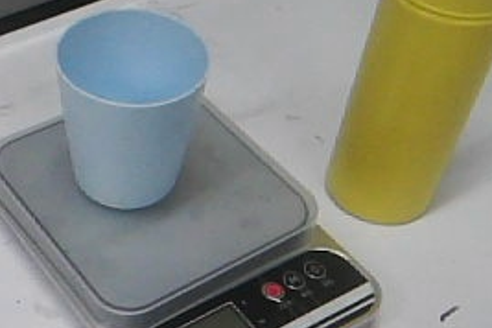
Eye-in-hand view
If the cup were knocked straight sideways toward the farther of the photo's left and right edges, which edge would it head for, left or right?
Right.

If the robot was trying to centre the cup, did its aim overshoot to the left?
No.

